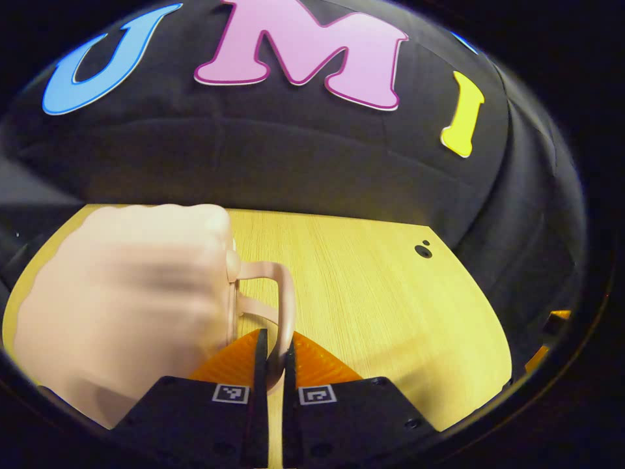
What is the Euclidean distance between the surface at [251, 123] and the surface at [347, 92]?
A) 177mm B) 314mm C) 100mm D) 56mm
A)
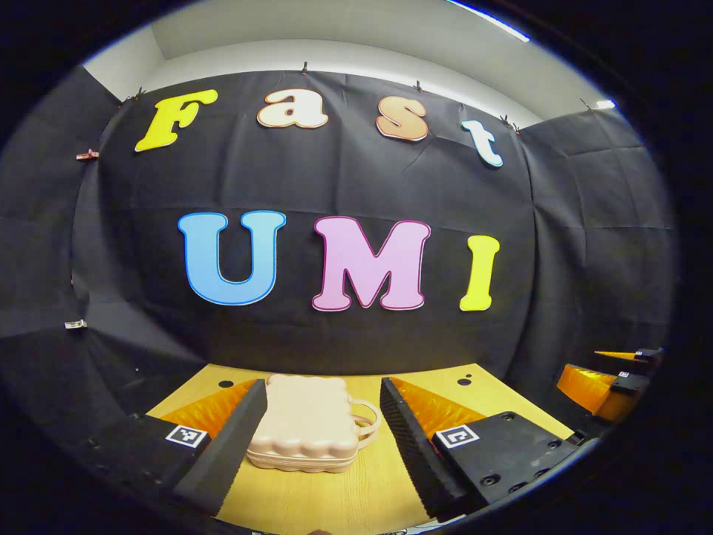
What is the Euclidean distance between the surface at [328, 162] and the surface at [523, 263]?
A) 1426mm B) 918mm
B)
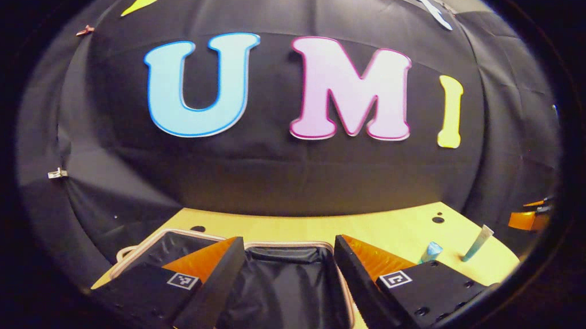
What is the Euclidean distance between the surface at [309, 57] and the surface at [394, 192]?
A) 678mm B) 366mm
A)
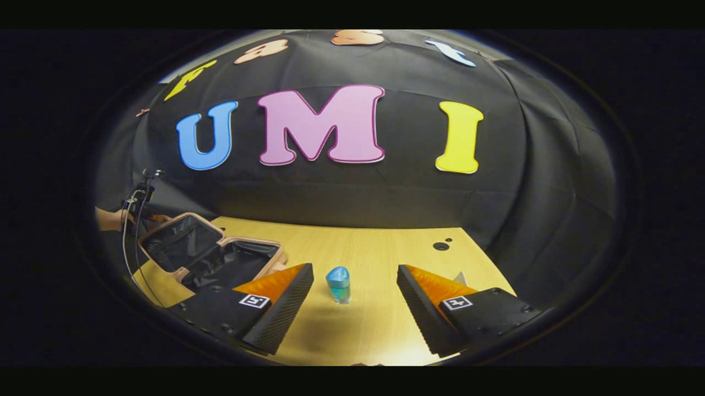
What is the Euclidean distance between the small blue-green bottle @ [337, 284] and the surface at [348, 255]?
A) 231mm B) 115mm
A)
